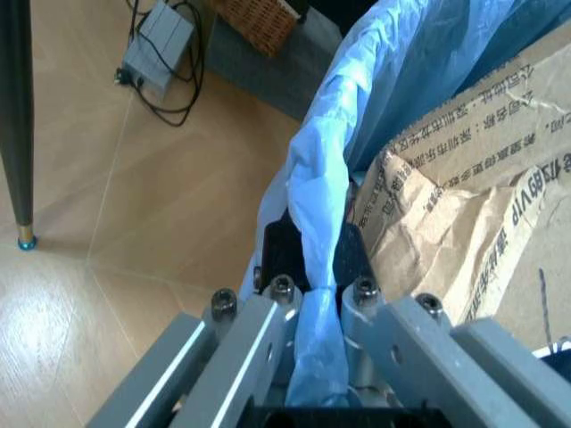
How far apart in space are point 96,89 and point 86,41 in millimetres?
130

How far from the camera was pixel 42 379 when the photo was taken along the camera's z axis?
0.618 metres

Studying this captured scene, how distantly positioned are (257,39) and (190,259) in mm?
613

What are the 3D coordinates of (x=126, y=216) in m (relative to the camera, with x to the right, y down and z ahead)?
(-0.425, 0.001, 0.781)

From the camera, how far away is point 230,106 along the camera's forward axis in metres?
1.048

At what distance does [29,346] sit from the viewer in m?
0.622

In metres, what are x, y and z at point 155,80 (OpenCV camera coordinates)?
(-0.394, -0.313, 0.893)

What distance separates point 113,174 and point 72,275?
22.3cm

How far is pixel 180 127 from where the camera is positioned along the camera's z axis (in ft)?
3.057

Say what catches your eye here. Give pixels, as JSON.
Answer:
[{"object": "crinkly light-blue liner bag", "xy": [322, 232]}]

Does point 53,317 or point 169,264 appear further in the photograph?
point 169,264

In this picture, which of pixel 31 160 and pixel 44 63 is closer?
pixel 31 160

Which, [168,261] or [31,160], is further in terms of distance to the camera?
[168,261]

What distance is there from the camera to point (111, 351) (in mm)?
687

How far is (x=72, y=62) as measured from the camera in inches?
32.55

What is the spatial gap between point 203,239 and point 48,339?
1.302 ft

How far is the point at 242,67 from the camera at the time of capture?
1048 mm

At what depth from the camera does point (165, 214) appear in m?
0.834
